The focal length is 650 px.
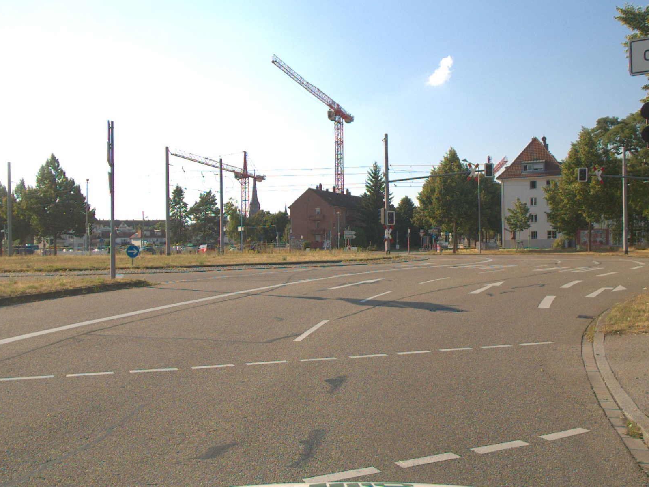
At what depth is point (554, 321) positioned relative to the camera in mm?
12424

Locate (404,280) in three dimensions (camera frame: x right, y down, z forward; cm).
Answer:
(283, 124, 2309)

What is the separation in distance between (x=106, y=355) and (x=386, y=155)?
4107 centimetres

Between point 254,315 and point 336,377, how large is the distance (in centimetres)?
606

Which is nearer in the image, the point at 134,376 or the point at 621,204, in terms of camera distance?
the point at 134,376

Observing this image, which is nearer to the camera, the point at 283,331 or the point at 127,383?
the point at 127,383

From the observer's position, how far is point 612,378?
290 inches

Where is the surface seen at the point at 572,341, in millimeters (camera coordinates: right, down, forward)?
(3758, 1421, 9922)

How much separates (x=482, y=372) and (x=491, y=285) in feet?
43.4

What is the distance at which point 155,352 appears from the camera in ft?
29.8

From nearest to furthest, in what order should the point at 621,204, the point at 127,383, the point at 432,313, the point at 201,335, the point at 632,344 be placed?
1. the point at 127,383
2. the point at 632,344
3. the point at 201,335
4. the point at 432,313
5. the point at 621,204

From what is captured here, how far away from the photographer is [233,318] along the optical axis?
1294 centimetres

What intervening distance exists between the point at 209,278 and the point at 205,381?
17.6 m

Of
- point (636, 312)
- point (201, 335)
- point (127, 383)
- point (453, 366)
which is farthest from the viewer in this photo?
point (636, 312)

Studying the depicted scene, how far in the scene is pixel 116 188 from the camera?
70.4 ft

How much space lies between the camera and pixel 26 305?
15.3 metres

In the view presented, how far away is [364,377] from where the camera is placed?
291 inches

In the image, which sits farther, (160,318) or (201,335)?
(160,318)

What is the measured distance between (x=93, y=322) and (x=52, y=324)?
2.28 feet

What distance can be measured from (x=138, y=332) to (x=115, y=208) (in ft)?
36.9

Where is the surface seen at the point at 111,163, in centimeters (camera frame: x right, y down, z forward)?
(-712, -255, 2190)

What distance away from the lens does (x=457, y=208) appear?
76.7 m

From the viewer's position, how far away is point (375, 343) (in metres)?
9.82
